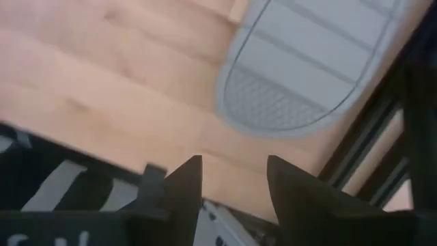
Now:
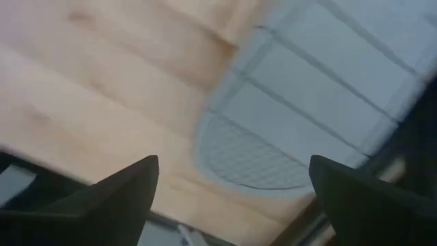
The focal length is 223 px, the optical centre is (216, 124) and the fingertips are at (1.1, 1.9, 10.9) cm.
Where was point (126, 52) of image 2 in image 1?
[150, 40]
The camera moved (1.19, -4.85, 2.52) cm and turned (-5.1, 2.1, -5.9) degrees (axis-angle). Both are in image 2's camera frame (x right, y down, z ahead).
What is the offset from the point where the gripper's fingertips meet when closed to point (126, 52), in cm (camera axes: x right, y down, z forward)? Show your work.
In image 1: (150, 40)
Lens distortion: small
Corrected for the turn = (150, 40) rotated by (5.1, -2.1, 5.9) degrees = (149, 8)
Disparity in y = 8 - 52 = -44 px
Pixels from centre = 8 - 124 = -116 px
Depth = (focal length * move down - pixels from centre * move ahead) / disparity = (223 * (-4.85) - (-116) * 2.52) / (-44) = (-1081.55 - (-292.32)) / (-44) = -789.23 / (-44) = 17.9 cm
Right of the camera = (x - centre x) * depth / focal length = (126 - 216) * 17.9 / 223 = -7.2 cm
Down from the camera = (y - centre y) * depth / focal length = (52 - 124) * 17.9 / 223 = -5.8 cm
Offset = (right, down, depth) - fingertips = (-7.2, -5.8, 17.9) - (1.1, 1.9, 10.9) = (-8.3, -7.7, 7.0) cm
Between the fingers? no
